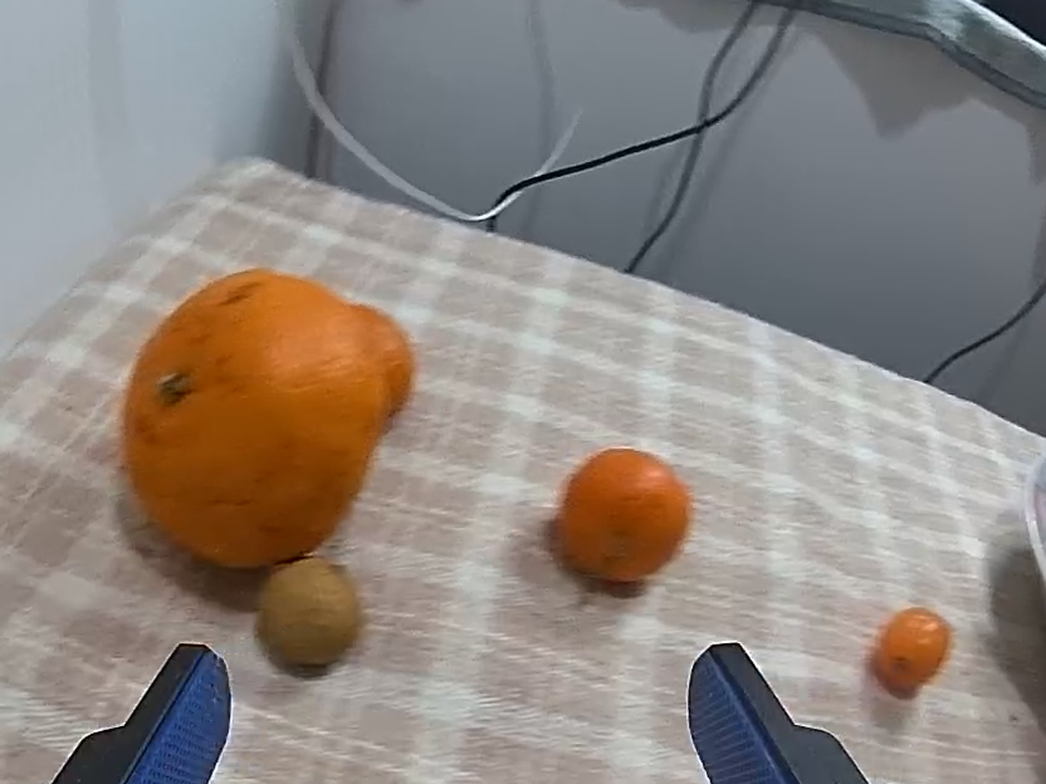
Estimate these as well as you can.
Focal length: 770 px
Measured across, the small brown fruit at pixel (311, 617) comes to 0.9 inches.
Edge to edge, the small orange fruit at pixel (625, 509) spans 1.4 inches.
The estimated depth of the small orange fruit at pixel (625, 509) from the camera is 8.0 inches.
Going straight from the small orange fruit at pixel (625, 509) to the small brown fruit at pixel (311, 617) covers 3.5 inches.
